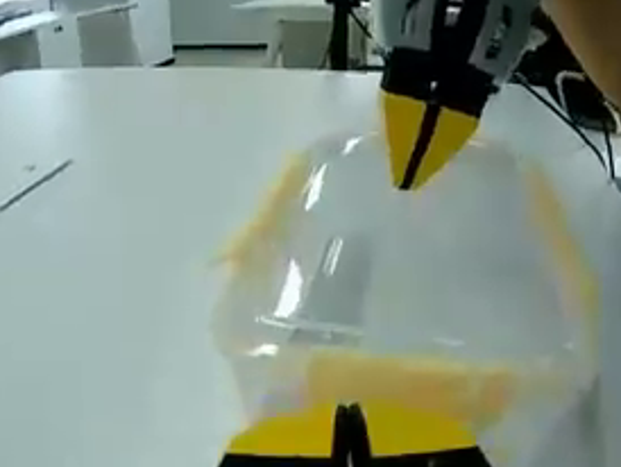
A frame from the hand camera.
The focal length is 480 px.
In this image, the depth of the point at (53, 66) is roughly 263.0 cm.
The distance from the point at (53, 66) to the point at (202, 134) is 275.5 cm.
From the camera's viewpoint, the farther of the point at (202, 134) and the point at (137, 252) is the point at (202, 134).
